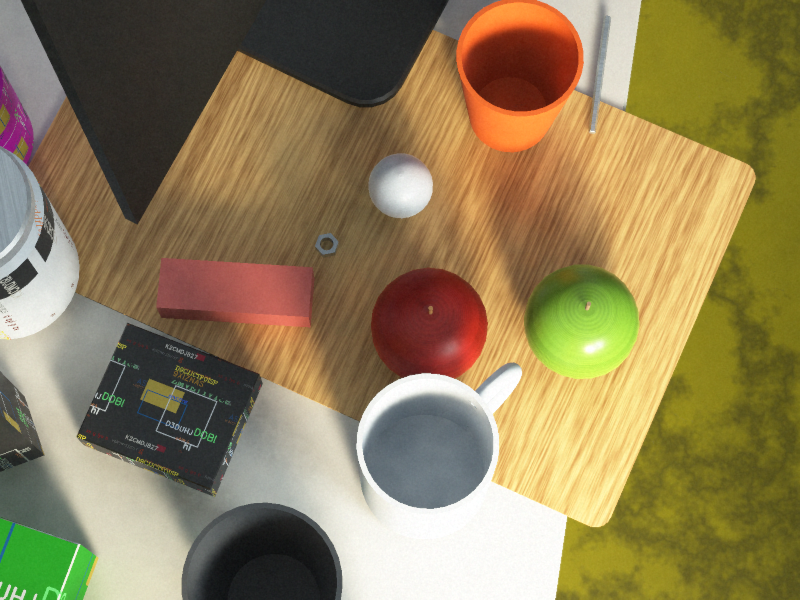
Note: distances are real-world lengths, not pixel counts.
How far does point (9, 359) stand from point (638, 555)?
36.54 inches

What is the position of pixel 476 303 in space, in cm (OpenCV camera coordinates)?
(4.5, 0.2, 104.0)

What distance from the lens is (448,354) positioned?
1.028 meters

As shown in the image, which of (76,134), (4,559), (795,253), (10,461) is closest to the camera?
(4,559)

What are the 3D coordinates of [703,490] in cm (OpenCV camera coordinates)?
(31.9, 20.0, 186.0)

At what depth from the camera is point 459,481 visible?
1.061 m

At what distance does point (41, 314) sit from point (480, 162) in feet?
0.944

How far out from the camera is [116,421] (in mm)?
1046

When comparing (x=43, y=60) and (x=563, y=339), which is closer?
(x=563, y=339)

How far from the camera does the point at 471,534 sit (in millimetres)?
1059

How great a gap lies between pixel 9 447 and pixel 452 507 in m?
0.263

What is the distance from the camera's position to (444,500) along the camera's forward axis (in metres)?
1.058

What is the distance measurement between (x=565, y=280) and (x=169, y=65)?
267 millimetres

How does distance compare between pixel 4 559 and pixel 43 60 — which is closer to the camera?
pixel 4 559

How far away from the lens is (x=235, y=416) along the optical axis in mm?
1047

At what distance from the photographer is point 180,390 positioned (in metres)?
1.051

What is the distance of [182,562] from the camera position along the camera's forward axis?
3.458 ft
